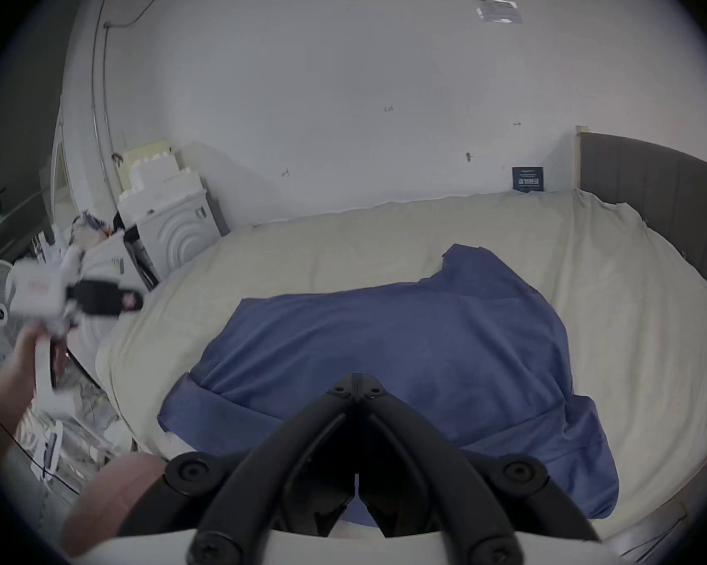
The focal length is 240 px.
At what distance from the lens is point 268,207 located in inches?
54.21

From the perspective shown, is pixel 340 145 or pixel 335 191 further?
pixel 335 191

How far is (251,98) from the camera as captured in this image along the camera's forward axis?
0.997 m

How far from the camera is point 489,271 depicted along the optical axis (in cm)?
41.3

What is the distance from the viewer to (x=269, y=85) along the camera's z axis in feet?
3.079

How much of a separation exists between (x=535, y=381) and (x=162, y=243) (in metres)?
1.553

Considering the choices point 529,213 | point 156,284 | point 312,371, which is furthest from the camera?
point 156,284

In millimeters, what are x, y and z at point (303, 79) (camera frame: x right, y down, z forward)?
(-268, -1037, 896)

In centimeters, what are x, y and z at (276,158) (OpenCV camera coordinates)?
(-44.5, -70.8, 118.5)

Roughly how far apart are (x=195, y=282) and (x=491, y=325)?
3.078 ft

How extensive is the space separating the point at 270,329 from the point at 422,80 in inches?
46.10

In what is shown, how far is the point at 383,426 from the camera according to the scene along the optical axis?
6.9 centimetres

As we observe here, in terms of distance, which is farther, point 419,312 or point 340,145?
point 340,145

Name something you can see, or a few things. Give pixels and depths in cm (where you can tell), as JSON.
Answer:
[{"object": "grey headboard", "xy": [673, 197]}, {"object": "blue short-sleeved shirt", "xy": [391, 334], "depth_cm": 36.6}]

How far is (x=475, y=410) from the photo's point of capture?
228 mm

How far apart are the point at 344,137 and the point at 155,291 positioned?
46.16 inches

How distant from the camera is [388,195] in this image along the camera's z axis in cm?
114.8

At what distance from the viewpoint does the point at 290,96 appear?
3.160 feet
